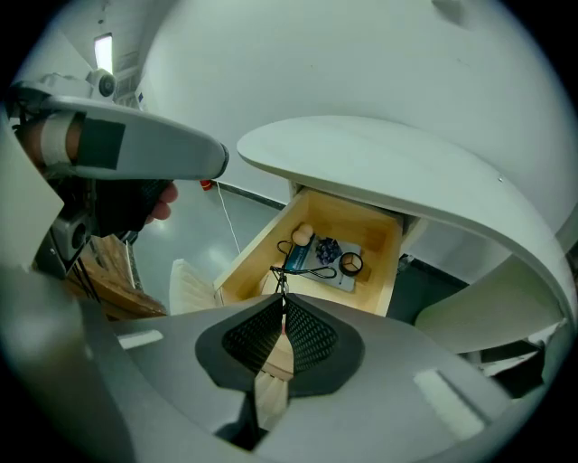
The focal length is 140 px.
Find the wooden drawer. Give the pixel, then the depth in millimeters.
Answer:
(255,247), 221 millimeters

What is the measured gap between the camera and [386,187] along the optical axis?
0.269 feet

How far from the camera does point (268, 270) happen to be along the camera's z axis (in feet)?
0.949

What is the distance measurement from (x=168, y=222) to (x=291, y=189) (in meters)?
1.567

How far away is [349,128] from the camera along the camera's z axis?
22.1 centimetres

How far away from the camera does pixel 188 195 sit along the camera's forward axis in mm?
1487

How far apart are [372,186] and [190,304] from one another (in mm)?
196

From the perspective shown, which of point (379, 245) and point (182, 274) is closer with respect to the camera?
point (182, 274)

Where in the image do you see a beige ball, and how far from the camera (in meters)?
(302, 235), 0.313 meters

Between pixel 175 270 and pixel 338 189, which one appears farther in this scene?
pixel 175 270

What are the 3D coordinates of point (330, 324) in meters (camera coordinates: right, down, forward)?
(0.022, 0.049, 0.060)

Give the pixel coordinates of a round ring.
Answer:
(350, 263)

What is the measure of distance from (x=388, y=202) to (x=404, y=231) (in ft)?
0.680

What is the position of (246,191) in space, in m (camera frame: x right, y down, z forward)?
(-0.384, -0.337, 1.186)

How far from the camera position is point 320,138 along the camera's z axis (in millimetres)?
174

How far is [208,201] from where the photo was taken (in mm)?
1348

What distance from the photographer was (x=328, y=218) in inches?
13.11

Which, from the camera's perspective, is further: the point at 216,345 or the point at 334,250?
the point at 334,250

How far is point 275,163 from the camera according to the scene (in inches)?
4.89

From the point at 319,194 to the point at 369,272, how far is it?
0.205 meters
